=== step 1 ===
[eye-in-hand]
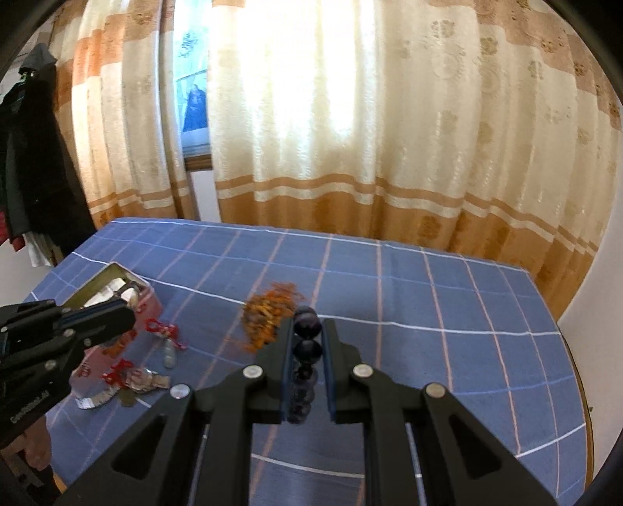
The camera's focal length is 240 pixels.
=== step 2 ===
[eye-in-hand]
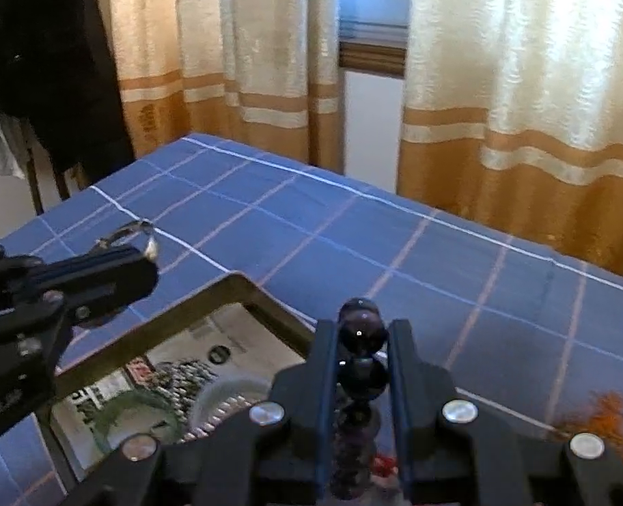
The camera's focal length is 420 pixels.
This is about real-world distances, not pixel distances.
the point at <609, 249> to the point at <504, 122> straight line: 35.9 cm
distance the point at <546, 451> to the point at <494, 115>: 64.6 cm
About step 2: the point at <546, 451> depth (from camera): 6.7 cm
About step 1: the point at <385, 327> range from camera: 28.2 cm
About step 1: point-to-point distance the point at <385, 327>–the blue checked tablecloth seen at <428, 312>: 7.6 cm
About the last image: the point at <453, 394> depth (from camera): 8.7 cm
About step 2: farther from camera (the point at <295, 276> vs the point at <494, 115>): The point at <494, 115>
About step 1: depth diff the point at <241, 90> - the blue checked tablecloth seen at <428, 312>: 30.2 cm
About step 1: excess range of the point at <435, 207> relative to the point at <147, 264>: 26.4 cm
